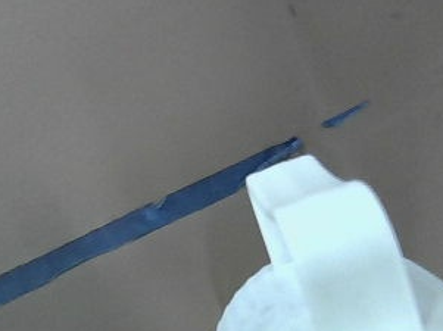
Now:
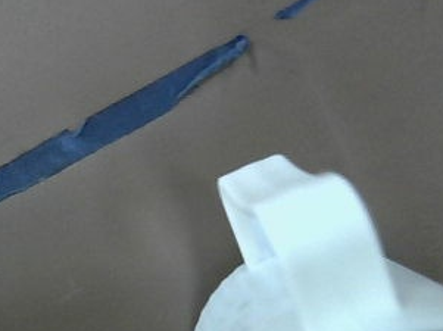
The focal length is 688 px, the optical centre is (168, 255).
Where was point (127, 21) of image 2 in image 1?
[206, 121]
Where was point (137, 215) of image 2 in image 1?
[203, 276]
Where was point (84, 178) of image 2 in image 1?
[162, 243]
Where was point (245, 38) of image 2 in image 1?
[298, 140]
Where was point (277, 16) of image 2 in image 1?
[324, 125]
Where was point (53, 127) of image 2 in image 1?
[139, 201]
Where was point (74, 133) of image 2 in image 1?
[156, 206]
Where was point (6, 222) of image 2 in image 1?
[94, 276]
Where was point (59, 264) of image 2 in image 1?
[135, 314]
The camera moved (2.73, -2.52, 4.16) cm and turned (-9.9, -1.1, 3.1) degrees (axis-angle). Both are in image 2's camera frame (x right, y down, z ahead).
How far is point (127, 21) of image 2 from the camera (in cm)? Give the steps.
Match in image 1: (206, 121)
Lens distortion: small
With the camera's turn undone = (206, 121) rotated by (9.9, 1.1, -3.1) degrees = (211, -11)
Shift in x = 211 - 127 = 84 px
Pixels from centre = 211 - 168 = 43 px
Depth = (focal length * move right - pixels from centre * move ahead) / shift = (688 * 2.73 - 43 * 4.16) / 84 = (1878.24 - 178.88) / 84 = 1699.36 / 84 = 20.2 cm
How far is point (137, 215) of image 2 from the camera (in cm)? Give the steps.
Match in image 1: (203, 276)
Lens distortion: small
With the camera's turn undone = (203, 276) rotated by (9.9, 1.1, -3.1) degrees = (215, 154)
Shift in x = 215 - 137 = 78 px
Pixels from centre = 215 - 168 = 47 px
Depth = (focal length * move right - pixels from centre * move ahead) / shift = (688 * 2.73 - 47 * 4.16) / 78 = (1878.24 - 195.52) / 78 = 1682.72 / 78 = 21.6 cm
